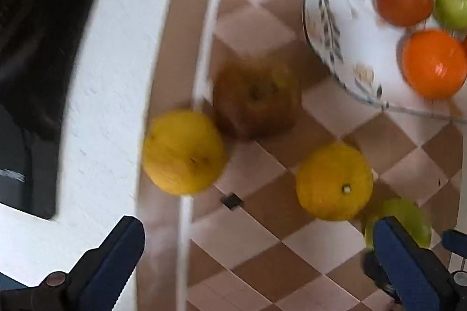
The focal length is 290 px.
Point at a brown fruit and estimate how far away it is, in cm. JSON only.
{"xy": [257, 97], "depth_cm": 18.7}
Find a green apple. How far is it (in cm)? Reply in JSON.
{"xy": [411, 215], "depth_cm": 19.6}
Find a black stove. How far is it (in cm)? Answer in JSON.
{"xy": [21, 122], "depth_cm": 23.1}
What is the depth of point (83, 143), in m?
0.236
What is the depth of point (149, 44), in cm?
24.7
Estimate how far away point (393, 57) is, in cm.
24.5
